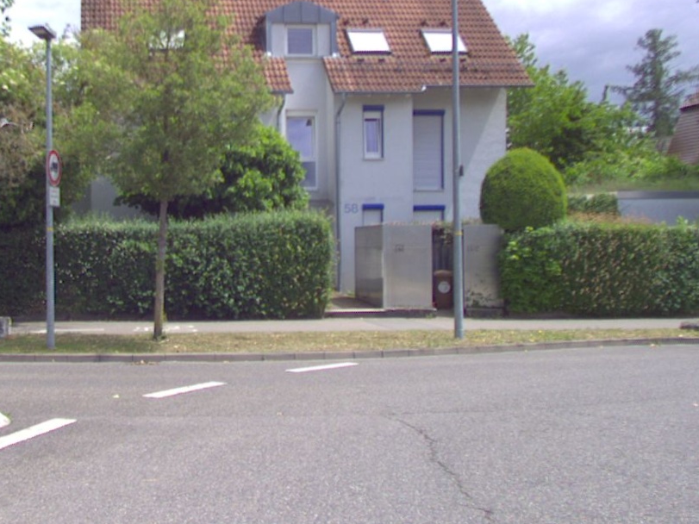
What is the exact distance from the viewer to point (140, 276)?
18.5 m

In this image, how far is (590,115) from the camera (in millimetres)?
41592

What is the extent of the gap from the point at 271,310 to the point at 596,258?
24.7 feet

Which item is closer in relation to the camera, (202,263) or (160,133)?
(160,133)

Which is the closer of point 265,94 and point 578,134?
point 265,94

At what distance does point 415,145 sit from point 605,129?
2095 cm

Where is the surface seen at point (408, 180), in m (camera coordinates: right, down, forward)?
(1.55, -2.22, 24.98)

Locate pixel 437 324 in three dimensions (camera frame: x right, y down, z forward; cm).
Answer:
(183, 133, 1965)

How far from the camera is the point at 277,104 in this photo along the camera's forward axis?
46.2 feet

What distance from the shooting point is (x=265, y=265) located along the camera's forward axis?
19.2m

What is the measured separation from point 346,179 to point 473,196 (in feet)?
13.4

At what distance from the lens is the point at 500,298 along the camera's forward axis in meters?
21.3

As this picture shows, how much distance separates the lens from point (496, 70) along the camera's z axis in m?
25.9

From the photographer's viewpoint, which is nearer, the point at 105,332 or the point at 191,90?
the point at 191,90

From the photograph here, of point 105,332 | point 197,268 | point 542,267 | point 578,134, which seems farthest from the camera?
point 578,134

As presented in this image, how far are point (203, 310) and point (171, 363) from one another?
5.95 metres

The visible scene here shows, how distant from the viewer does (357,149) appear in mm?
24605

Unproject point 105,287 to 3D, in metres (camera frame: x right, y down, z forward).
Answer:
(-5.37, 0.55, 18.42)

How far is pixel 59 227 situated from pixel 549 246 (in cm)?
1111

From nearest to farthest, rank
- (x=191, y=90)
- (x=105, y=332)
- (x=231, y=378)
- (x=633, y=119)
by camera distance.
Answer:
(x=231, y=378) → (x=191, y=90) → (x=105, y=332) → (x=633, y=119)

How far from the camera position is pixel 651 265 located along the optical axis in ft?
71.2

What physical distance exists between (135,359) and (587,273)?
39.2 feet

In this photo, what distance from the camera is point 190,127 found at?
46.0 ft
